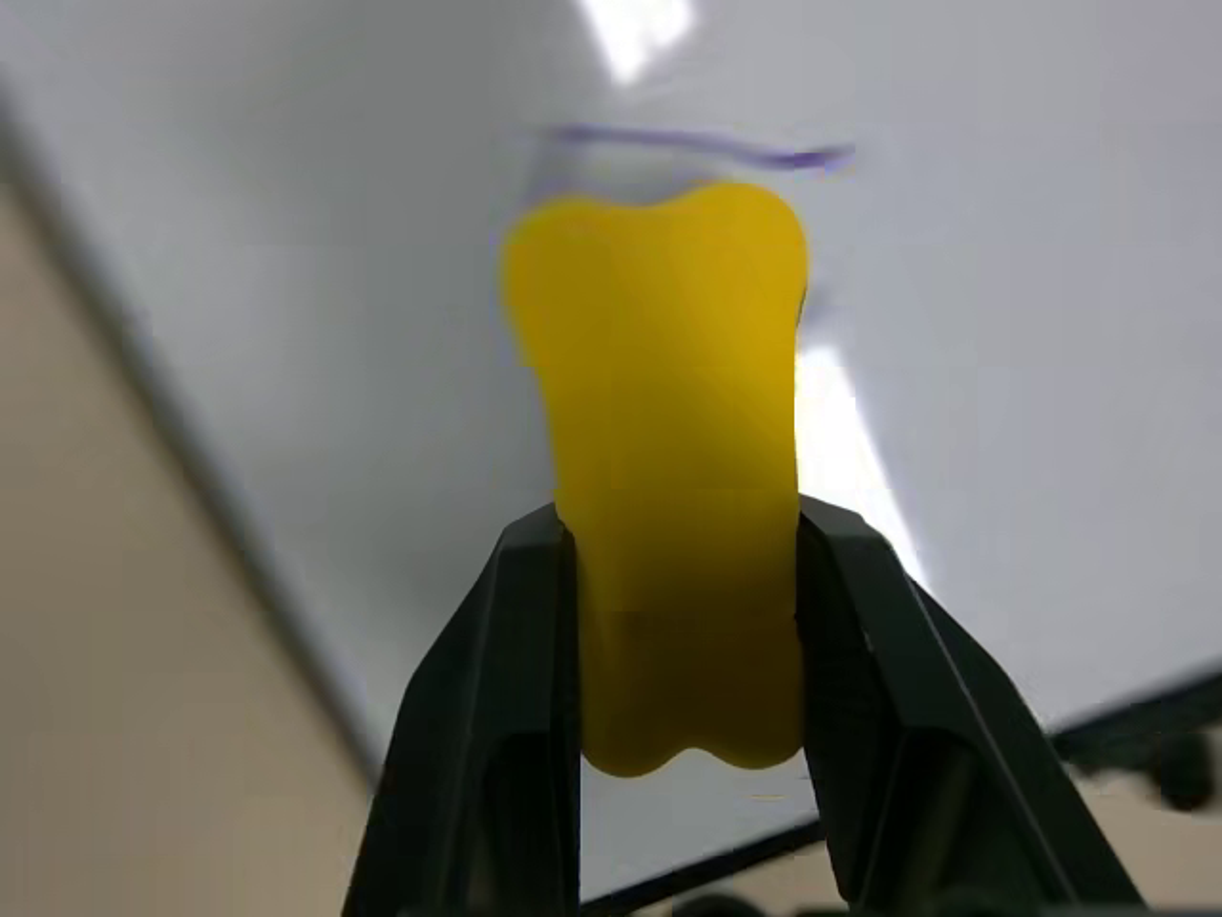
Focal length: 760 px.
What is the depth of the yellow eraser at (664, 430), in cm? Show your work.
True size ≈ 5.8 cm
Edge pixels: (651, 207), (684, 747)
Apparent size = √((684 − 651)² + (747 − 207)²) = 541 px
Depth = focal length × true size / apparent size = 760 × 5.8 / 541 = 8.1 cm
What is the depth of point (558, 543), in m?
0.08
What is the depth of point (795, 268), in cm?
8.0
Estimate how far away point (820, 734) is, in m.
0.08
